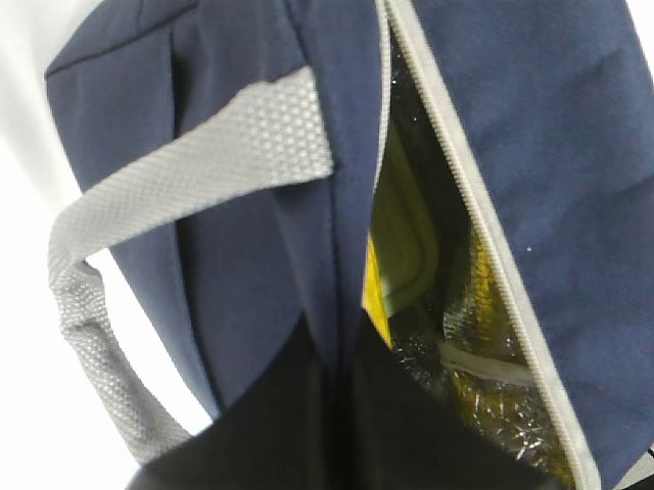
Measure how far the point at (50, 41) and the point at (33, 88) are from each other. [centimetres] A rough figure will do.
Roughly 2cm in a straight line.
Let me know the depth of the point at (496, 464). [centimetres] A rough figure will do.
About 6cm.
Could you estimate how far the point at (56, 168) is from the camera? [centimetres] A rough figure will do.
Somewhere near 20cm.
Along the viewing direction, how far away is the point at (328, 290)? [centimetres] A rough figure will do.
10cm or so.
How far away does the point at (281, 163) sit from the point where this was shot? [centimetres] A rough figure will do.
Its depth is about 9cm.
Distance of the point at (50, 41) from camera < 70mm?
No.
